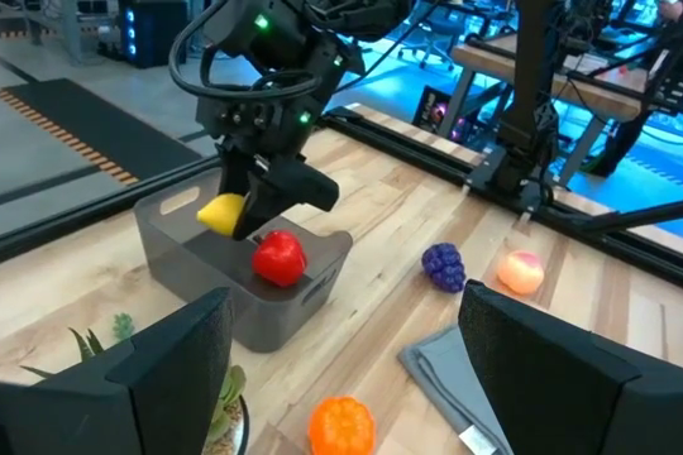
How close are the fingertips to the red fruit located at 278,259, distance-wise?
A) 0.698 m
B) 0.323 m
B)
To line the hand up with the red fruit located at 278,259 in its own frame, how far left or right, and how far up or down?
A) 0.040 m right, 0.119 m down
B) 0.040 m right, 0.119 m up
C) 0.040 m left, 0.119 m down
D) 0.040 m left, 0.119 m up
C)
